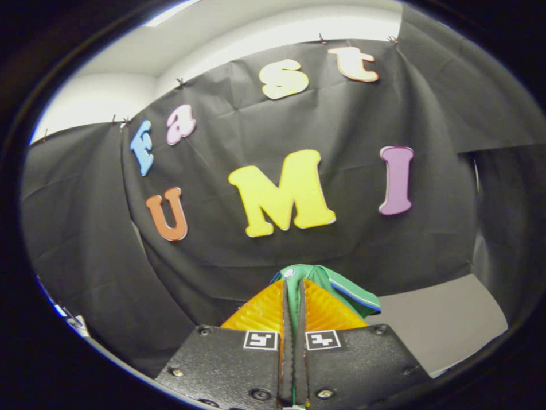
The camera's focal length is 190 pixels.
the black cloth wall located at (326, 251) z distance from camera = 26 inches
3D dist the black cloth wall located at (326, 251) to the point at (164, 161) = 37 inches
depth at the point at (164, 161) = 33 inches
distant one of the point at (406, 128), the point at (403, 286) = The point at (403, 286)
